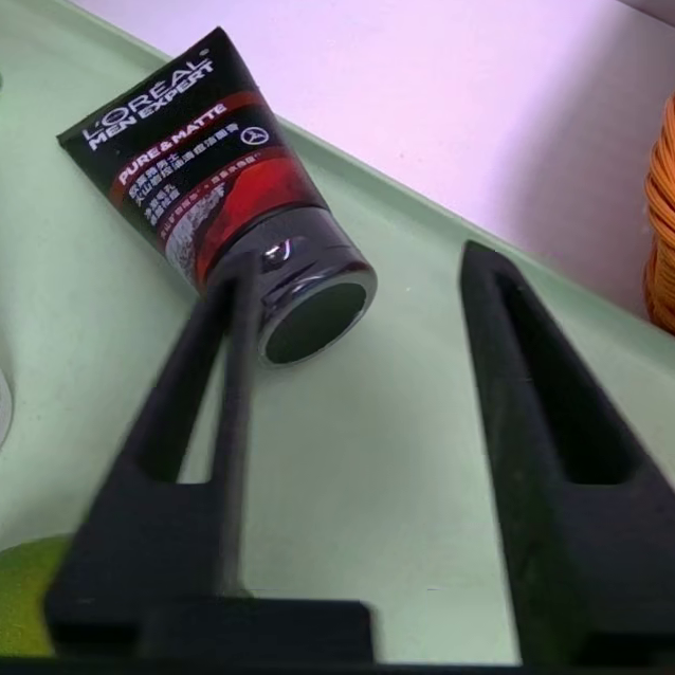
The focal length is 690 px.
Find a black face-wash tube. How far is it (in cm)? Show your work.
Position in the image: (181, 149)
Edge pixels: (167, 257), (303, 166)
Apparent size = √((303 - 167)² + (257 - 166)²) = 164 px
Physical size ≈ 5.2 cm
Distance = focal length · physical size / apparent size = 690 · 5.2 / 164 = 21.9 cm
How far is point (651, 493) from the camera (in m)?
0.072
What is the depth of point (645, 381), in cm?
23.9
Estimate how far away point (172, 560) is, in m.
0.068
